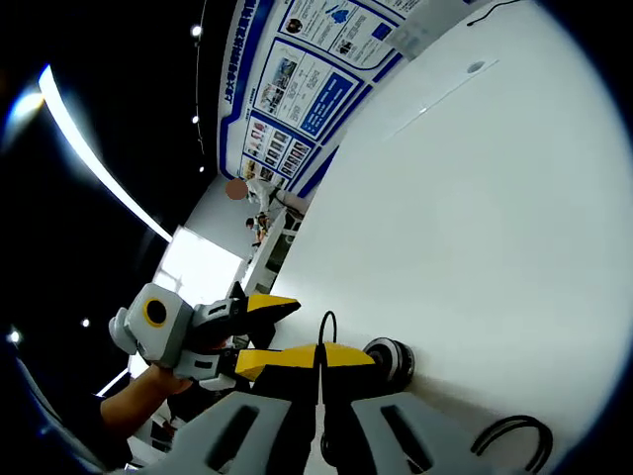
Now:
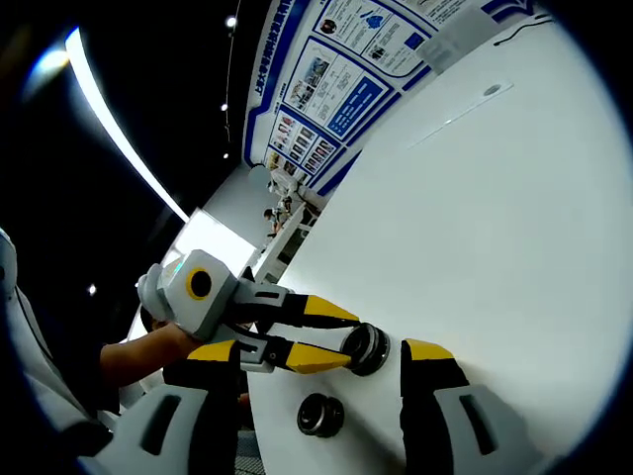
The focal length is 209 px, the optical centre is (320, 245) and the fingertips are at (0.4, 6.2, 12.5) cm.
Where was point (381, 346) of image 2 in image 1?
[406, 359]
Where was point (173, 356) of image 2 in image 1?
[162, 396]
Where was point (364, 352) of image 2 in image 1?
[390, 365]
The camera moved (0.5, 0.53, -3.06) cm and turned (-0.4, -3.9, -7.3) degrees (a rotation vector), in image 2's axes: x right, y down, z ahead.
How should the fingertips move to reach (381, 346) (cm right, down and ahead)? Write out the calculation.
Match in image 1: (406, 359)
Lens distortion: too large to triangulate
Estimated depth ≈ 13.9 cm
Right of the camera ≈ 4.6 cm
Down from the camera ≈ 7.6 cm
From the fingertips = (right, down, depth) - fingertips = (4.6, 7.6, 13.9) - (0.4, 6.2, 12.5) = (4.2, 1.4, 1.4) cm
Between the fingers? maybe
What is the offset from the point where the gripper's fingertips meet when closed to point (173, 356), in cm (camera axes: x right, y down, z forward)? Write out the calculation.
Match in image 1: (162, 396)
Lens distortion: too large to triangulate
Estimated depth ≈ 17.6 cm
Right of the camera ≈ -17.5 cm
Down from the camera ≈ 13.2 cm
From the fingertips = (right, down, depth) - fingertips = (-17.5, 13.2, 17.6) - (0.4, 6.2, 12.5) = (-17.9, 7.0, 5.1) cm
Between the fingers? no
